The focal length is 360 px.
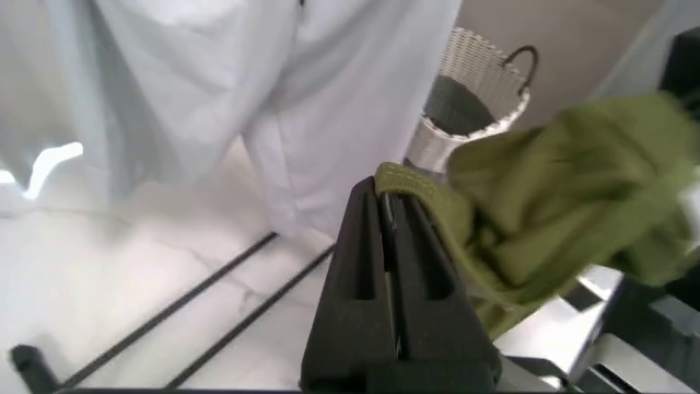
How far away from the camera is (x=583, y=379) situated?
424 mm

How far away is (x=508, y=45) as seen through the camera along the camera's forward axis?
1368 mm

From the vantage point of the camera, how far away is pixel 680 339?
44.9 centimetres

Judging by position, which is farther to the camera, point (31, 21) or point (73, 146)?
point (73, 146)

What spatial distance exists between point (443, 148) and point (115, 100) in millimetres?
578

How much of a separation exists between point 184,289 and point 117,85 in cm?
56.9

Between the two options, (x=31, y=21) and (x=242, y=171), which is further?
(x=242, y=171)

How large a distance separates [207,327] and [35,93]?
0.73 meters

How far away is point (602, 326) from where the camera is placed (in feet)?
1.51

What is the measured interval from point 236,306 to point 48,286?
1.399 ft

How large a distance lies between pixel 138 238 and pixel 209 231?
0.17 meters

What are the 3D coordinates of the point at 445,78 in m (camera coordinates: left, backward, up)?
(-0.319, -1.150, 0.386)

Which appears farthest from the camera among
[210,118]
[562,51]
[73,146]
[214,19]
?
[562,51]

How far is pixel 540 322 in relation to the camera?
1.00 metres

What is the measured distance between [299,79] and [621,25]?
1.25 m

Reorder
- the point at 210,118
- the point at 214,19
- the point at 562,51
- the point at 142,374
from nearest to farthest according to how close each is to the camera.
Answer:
the point at 214,19 < the point at 210,118 < the point at 142,374 < the point at 562,51

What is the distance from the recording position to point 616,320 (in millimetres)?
464

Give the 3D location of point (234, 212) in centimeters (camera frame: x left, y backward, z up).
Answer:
(32.1, -101.9, -4.4)

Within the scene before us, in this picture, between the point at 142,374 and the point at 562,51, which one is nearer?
the point at 142,374

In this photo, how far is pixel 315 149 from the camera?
530 millimetres

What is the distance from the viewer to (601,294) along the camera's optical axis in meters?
0.99

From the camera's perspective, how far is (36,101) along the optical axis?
0.90 metres

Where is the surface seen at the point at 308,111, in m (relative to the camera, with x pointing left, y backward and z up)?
(0.050, -0.473, 0.115)
